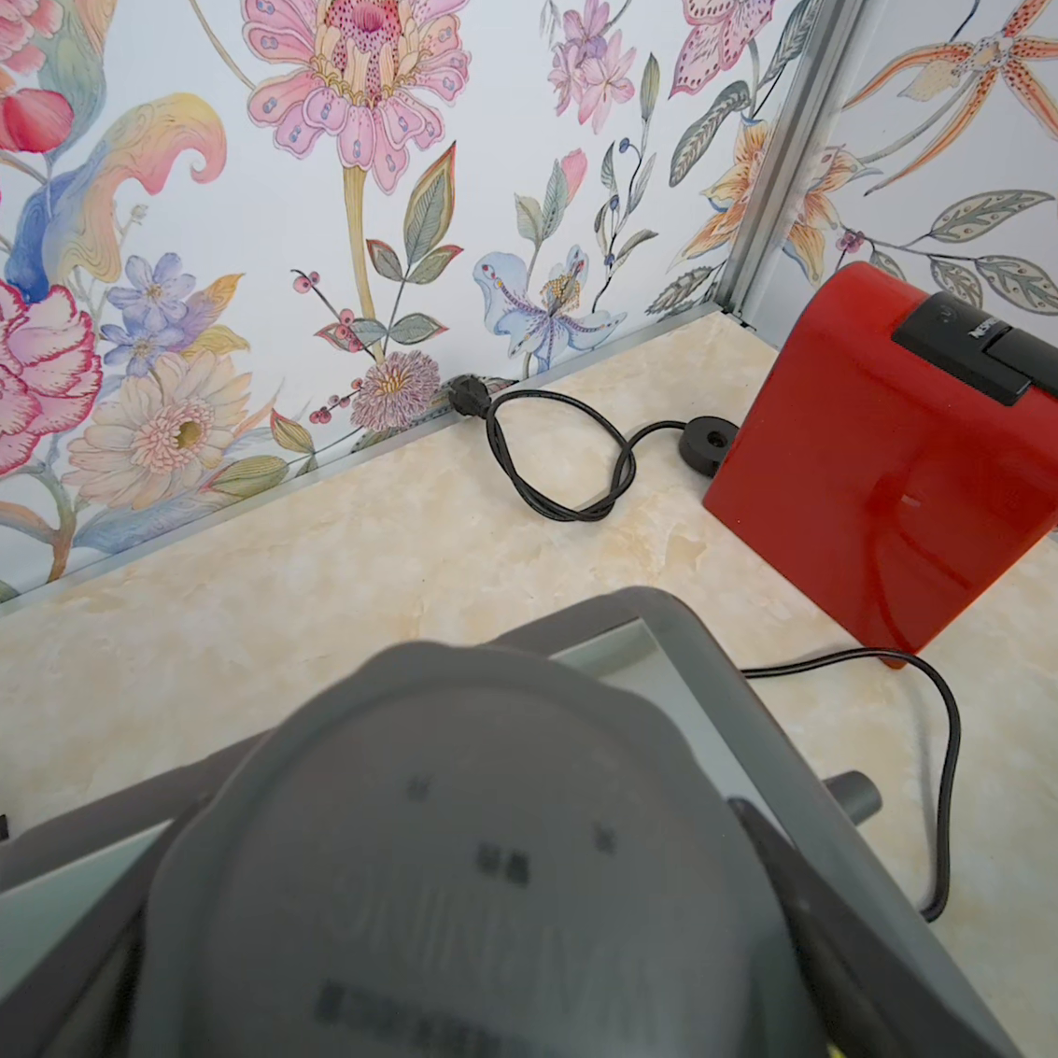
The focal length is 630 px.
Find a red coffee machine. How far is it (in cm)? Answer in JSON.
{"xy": [926, 441], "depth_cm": 38.2}
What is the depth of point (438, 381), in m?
0.590
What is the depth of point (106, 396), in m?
0.413
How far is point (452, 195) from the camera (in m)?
0.478
